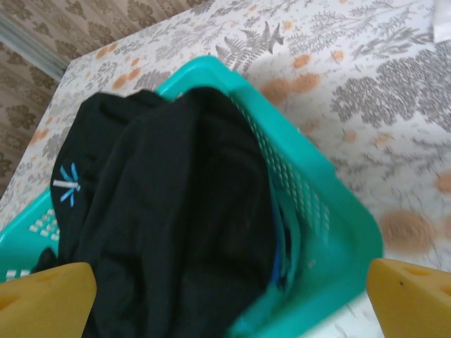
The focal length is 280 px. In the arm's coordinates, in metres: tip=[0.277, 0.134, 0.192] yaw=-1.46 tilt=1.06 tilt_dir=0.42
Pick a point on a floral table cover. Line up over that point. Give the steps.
Floral table cover: at (356, 72)
Spot straight below the gripper: (296, 295)
Offset right in the picture ≈ 0.078 m
Offset up in the picture ≈ 0.236 m
Picture right, in the arm's axes = (cos(yaw), sin(yaw)) = (cos(-1.46), sin(-1.46)) = (0.111, -0.994)
Picture up, in the arm's axes = (-sin(yaw), cos(yaw)) = (0.994, 0.111)
Move = offset right × picture right + offset up × picture up = 0.078 × (0.111, -0.994) + 0.236 × (0.994, 0.111) = (0.243, -0.051) m
Target = tip + move = (0.277, 0.134) + (0.243, -0.051) = (0.520, 0.083) m
Distance to move = √(0.243² + (-0.051)²) = 0.248 m
Already lined up (within 0.02 m)? 0.248 ≥ 0.02, so no
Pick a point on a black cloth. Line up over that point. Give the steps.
Black cloth: at (166, 215)
Spot straight below the gripper: (296, 295)
Offset right in the picture ≈ -0.073 m
Offset up in the picture ≈ 0.051 m
Picture right, in the arm's axes = (cos(yaw), sin(yaw)) = (cos(-1.46), sin(-1.46)) = (0.111, -0.994)
Picture up, in the arm's axes = (-sin(yaw), cos(yaw)) = (0.994, 0.111)
Move = offset right × picture right + offset up × picture up = -0.073 × (0.111, -0.994) + 0.051 × (0.994, 0.111) = (0.043, 0.078) m
Target = tip + move = (0.277, 0.134) + (0.043, 0.078) = (0.320, 0.212) m
Distance to move = √(0.043² + 0.078²) = 0.089 m
Already lined up (within 0.02 m)? 0.089 ≥ 0.02, so no
